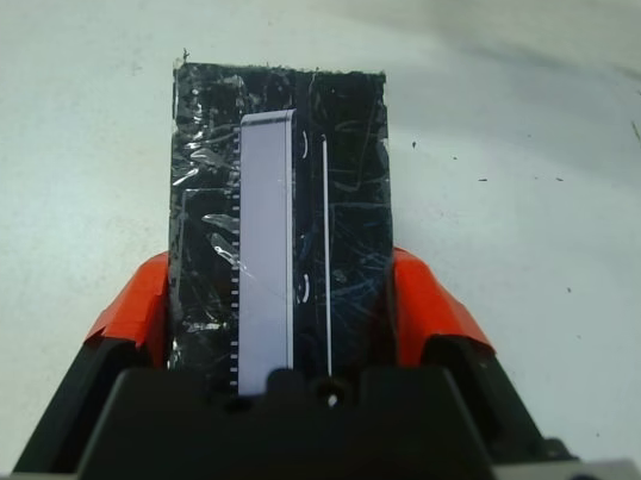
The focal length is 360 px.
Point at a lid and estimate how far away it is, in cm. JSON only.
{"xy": [279, 205], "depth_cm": 10.3}
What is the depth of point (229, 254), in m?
0.101
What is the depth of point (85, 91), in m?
0.133
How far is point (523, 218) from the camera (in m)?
0.145
